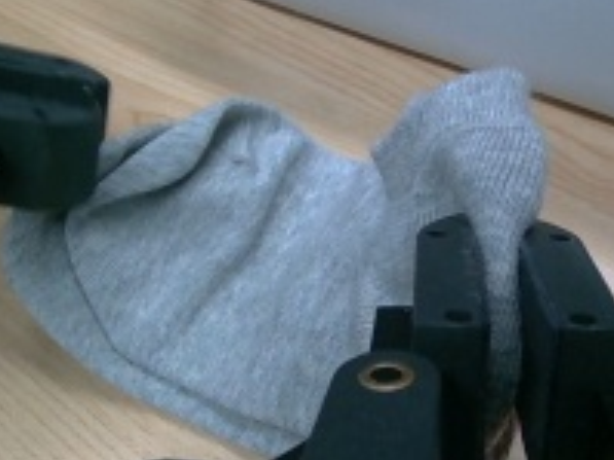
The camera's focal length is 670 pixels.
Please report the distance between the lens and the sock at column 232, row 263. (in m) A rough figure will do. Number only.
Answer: 0.18
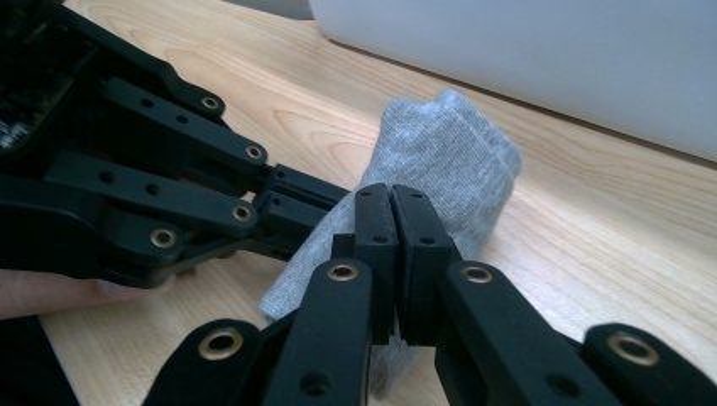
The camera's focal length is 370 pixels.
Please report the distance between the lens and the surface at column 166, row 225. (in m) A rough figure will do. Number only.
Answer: 0.09
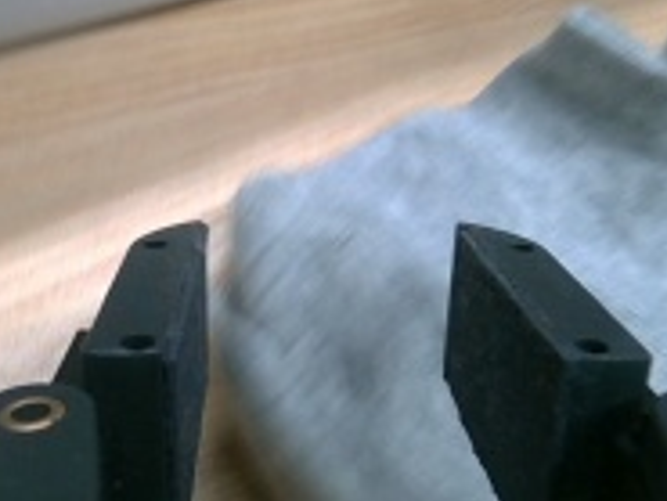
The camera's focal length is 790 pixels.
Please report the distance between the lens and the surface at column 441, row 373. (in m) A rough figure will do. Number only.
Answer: 0.11
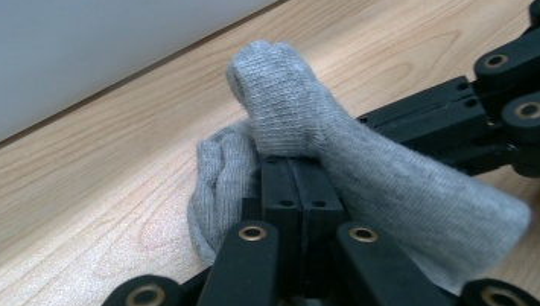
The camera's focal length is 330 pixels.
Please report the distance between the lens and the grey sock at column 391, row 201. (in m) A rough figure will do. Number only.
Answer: 0.08
